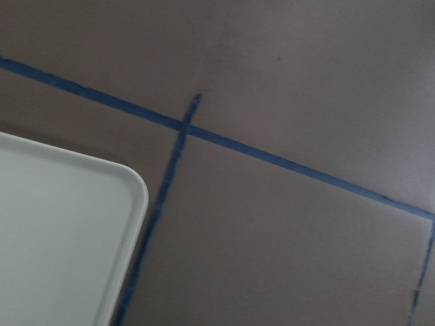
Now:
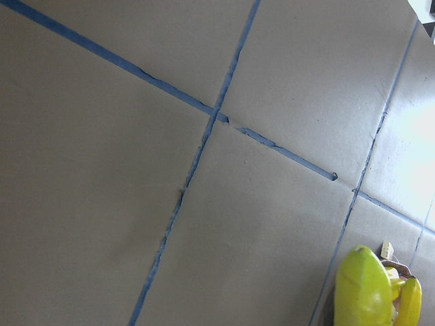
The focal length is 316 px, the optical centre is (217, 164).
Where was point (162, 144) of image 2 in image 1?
[401, 253]
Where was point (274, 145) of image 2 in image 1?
out of view
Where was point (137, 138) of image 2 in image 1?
[384, 252]
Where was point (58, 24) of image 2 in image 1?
[335, 179]
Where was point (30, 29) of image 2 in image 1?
[320, 188]
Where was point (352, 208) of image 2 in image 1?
out of view
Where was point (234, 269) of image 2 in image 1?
out of view
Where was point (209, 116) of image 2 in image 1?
[431, 221]
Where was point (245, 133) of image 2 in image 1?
out of view
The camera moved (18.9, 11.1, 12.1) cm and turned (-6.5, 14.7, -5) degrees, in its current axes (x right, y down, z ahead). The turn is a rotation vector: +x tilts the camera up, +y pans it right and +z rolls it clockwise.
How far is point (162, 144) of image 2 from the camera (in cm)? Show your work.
Same point in image 1: (401, 253)
Lens distortion: small
Corrected for the turn = (401, 253) rotated by (6.5, -14.7, 5) degrees = (296, 219)
Shift in x = 296 − 162 = 134 px
Pixels from centre = 296 − 217 = 79 px
Depth = (focal length × move right − pixels from centre × move ahead) ÷ shift = (316 × 18.9 − 79 × 12.1) ÷ 134 = (5972.4 − 955.9) ÷ 134 = 5016.5 ÷ 134 = 37.4 cm
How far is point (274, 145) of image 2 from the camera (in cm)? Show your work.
Same point in image 1: out of view, so can't triangulate
Depth by eye ≈ 48.6 cm
